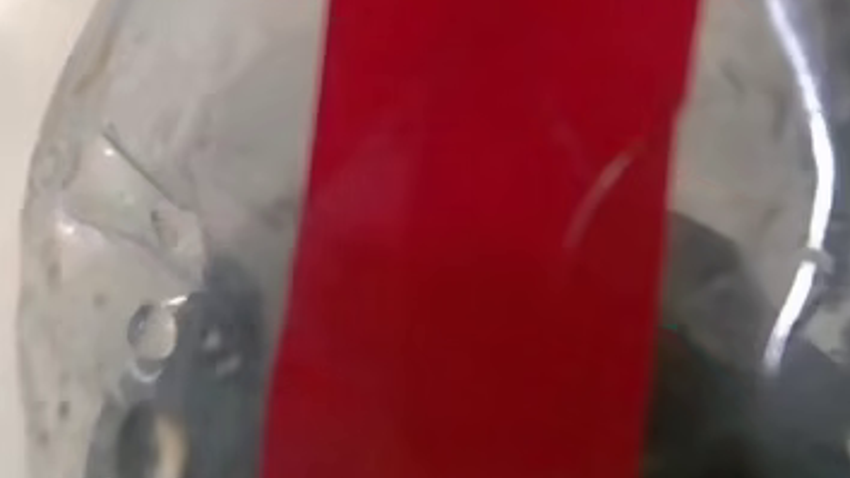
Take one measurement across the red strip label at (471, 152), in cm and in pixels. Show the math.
True size ~ 2.3 cm
Edges: (315, 135), (668, 175)
Size in pixels = sqrt((668 - 315)**2 + (175 - 135)**2) = 355 px
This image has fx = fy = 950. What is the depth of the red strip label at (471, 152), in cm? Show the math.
Distance = focal length * true size / size in pixels = 950 * 2.3 / 355 = 6.2 cm
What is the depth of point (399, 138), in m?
0.061
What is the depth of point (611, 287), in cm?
6.0
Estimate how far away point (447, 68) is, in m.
0.061
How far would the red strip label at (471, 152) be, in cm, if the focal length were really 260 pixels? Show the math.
Distance = focal length * true size / size in pixels = 260 * 2.3 / 355 = 1.7 cm
